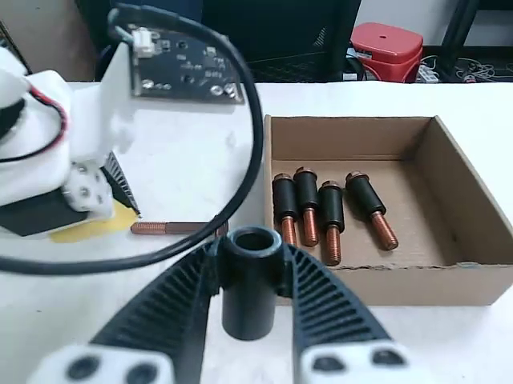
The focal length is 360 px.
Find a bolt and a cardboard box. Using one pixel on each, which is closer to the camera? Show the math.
Bolt: at (358, 187), depth ≈ 29.1 cm
Cardboard box: at (453, 256), depth ≈ 26.4 cm
Comparison: 26.4 < 29.1
Answer: cardboard box
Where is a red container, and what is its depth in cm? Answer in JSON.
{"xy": [389, 51], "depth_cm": 125.6}
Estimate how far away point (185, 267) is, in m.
0.113
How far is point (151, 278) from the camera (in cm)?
25.2
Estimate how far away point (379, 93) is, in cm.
43.4
